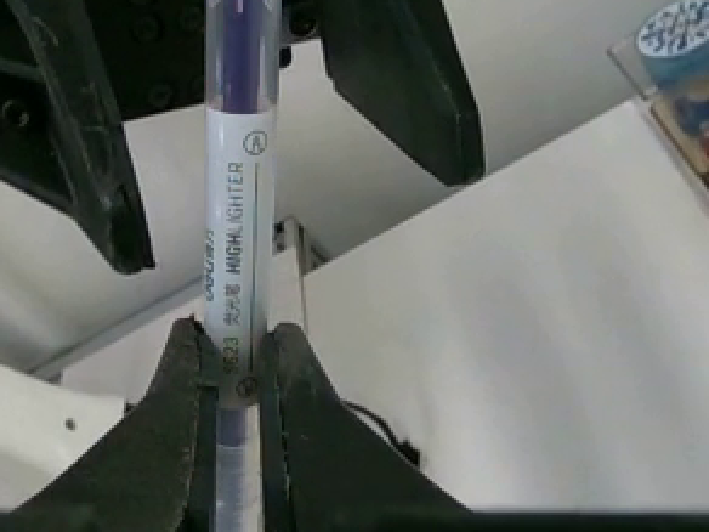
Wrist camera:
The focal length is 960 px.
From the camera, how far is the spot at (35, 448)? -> 50.4 cm.
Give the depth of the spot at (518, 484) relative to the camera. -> 57.8 cm.
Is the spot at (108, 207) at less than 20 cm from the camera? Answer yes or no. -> Yes.
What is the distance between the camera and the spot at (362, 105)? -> 18.2 cm.
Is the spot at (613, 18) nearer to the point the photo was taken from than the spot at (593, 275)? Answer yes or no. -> No.
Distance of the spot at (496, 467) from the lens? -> 59.3 cm.
